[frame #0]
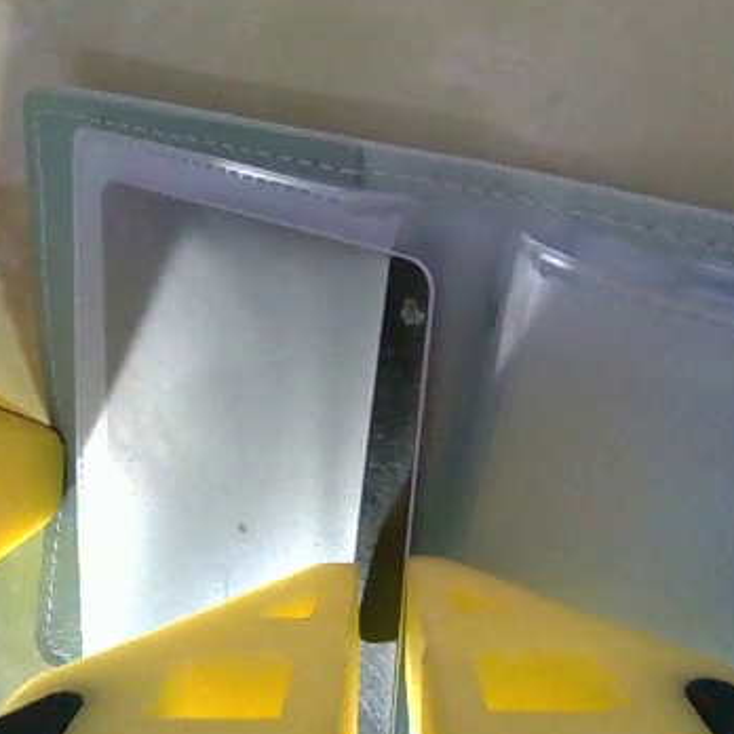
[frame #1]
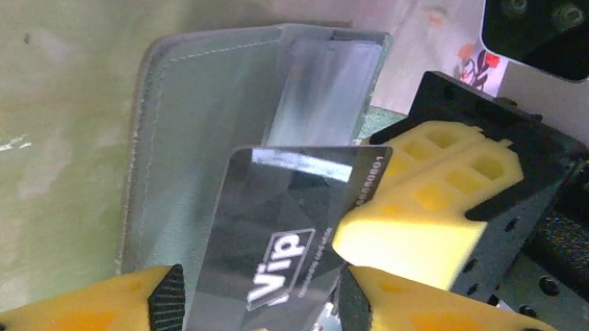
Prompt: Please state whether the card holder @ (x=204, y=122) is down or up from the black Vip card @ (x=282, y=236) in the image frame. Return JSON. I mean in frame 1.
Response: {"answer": "up"}

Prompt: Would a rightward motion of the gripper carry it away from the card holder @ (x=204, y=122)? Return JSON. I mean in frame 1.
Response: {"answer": true}

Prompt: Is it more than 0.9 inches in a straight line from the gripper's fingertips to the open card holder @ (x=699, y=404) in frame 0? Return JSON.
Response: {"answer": true}

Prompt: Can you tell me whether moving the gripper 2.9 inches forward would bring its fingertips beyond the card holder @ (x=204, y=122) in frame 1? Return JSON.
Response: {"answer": true}

